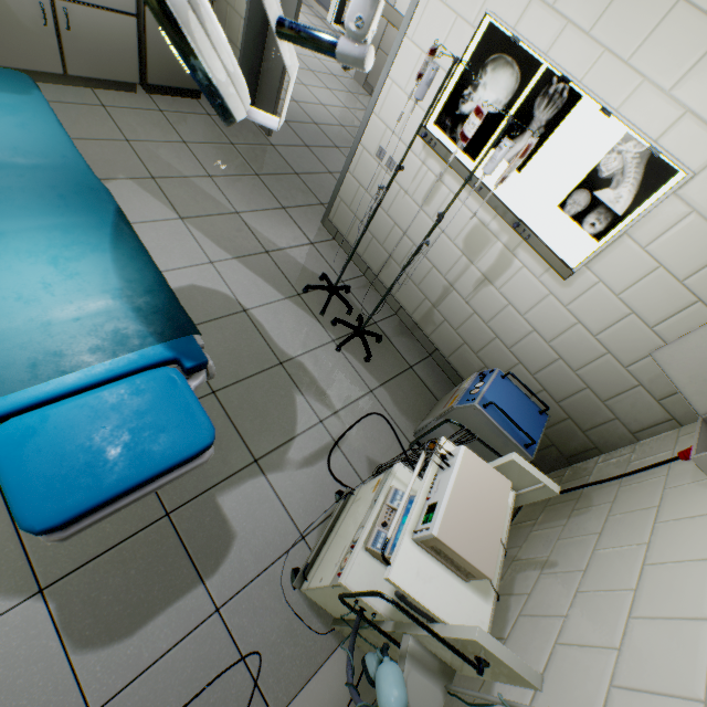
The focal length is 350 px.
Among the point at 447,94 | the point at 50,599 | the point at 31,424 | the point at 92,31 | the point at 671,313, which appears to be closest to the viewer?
the point at 31,424

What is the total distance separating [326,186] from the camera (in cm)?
403

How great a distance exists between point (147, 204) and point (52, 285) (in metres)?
1.90

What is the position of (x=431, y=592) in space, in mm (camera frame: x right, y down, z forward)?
(233, 716, 1059)

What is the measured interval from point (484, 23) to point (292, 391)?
8.01 ft

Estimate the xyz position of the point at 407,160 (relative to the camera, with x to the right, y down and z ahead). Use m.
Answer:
(0.41, -1.48, 2.71)

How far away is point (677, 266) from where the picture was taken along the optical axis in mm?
1834

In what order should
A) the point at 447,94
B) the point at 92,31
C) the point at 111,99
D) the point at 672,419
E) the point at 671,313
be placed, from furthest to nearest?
the point at 111,99 → the point at 92,31 → the point at 447,94 → the point at 672,419 → the point at 671,313

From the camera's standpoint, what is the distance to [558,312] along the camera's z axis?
7.59ft

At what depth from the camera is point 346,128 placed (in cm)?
509

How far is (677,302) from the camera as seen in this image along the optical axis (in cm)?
188

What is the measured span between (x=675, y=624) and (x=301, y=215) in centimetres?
362

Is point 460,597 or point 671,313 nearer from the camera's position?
point 460,597

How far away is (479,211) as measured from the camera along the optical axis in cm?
245

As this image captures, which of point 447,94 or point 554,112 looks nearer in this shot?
point 554,112

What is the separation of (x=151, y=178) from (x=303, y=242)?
134 cm

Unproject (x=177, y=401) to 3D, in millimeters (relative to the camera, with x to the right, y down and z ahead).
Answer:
(-597, 163, 1198)

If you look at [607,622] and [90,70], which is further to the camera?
[90,70]

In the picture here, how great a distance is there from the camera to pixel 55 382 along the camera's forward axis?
1.08m

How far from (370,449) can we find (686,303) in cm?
195

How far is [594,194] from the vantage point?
1894 mm

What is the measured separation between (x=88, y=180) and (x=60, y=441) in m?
1.19

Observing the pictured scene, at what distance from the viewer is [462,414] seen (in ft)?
7.05
